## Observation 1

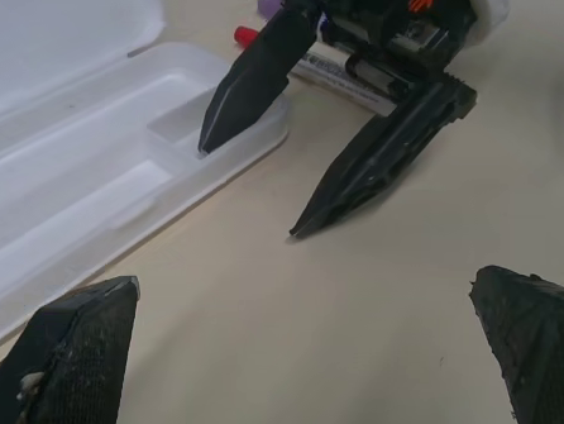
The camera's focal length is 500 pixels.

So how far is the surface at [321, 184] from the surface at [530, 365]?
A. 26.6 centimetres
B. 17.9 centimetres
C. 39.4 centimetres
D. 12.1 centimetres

D

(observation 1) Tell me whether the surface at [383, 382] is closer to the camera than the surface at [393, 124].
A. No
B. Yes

B

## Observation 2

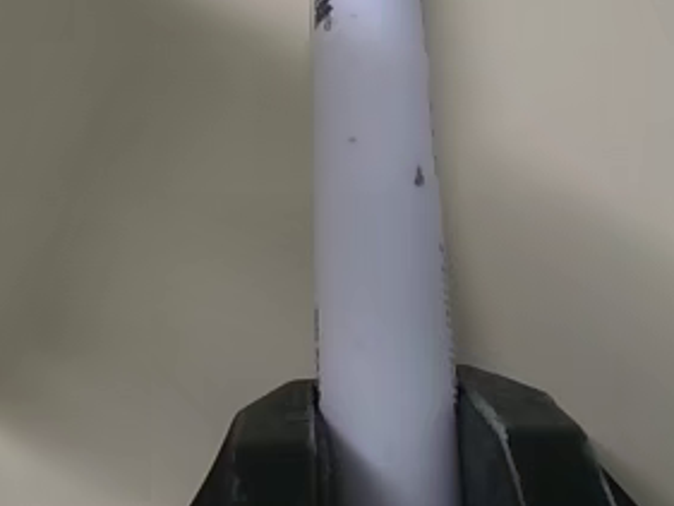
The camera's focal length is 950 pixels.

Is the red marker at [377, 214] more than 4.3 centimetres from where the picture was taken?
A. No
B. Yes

B

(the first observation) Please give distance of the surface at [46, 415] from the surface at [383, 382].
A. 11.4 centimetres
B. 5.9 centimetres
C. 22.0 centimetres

A

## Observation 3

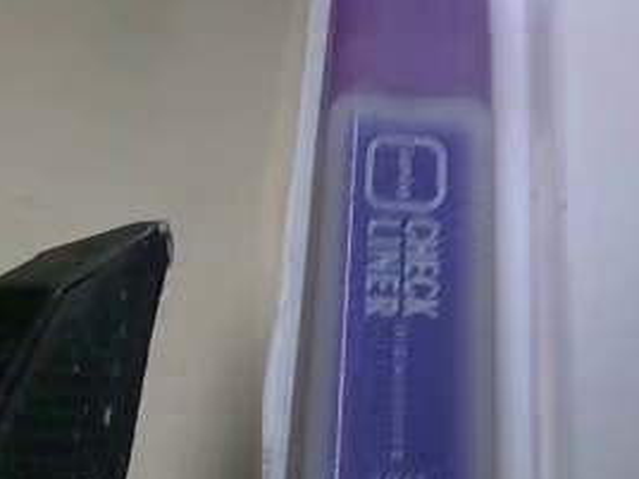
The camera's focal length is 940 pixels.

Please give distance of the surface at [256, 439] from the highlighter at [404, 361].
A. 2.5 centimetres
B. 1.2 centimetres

A

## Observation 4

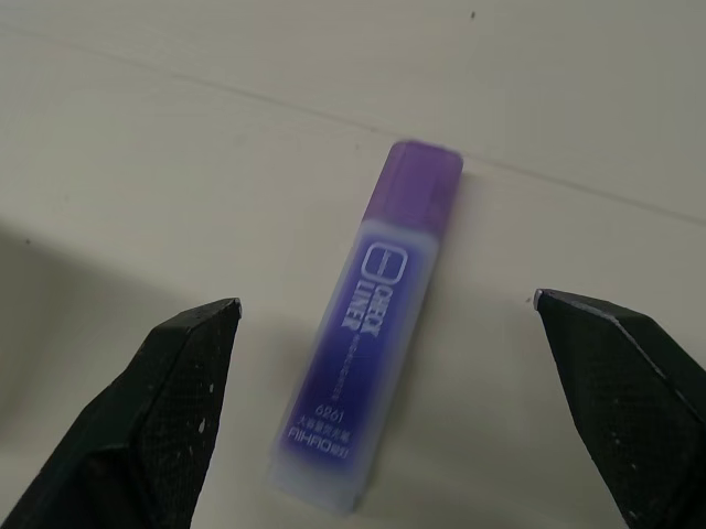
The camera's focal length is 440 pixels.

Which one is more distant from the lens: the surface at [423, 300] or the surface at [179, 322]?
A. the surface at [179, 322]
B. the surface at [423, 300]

B

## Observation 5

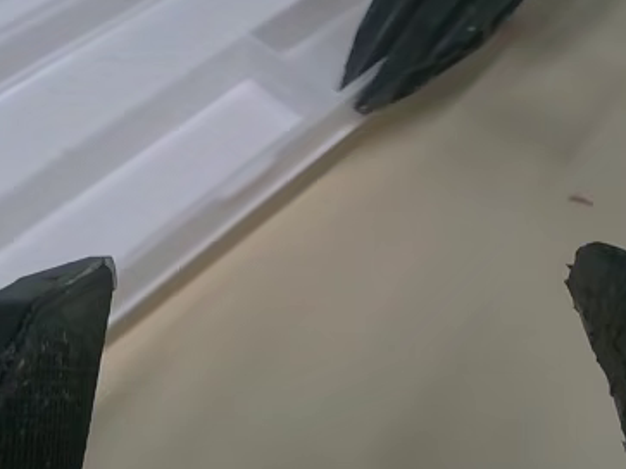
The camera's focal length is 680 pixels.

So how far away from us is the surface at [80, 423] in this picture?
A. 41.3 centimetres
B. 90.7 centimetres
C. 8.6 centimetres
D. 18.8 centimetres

C

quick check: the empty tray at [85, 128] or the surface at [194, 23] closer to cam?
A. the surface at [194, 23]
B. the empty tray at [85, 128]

B

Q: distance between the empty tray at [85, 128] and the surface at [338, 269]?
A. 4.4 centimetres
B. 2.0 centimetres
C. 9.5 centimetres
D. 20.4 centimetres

C

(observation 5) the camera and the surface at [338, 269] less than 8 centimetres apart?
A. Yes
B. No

B

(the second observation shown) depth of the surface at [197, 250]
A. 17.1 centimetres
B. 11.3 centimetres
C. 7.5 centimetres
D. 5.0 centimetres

B

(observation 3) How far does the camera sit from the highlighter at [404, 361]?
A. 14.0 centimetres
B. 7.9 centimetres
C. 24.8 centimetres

A

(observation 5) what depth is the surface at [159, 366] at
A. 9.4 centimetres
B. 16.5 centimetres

B

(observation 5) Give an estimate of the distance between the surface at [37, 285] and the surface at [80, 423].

1.9 centimetres

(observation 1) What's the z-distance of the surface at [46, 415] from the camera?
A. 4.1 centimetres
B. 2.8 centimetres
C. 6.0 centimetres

C

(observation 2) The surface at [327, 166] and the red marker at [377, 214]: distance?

0.9 centimetres

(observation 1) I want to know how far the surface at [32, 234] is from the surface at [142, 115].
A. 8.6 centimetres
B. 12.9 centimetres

A

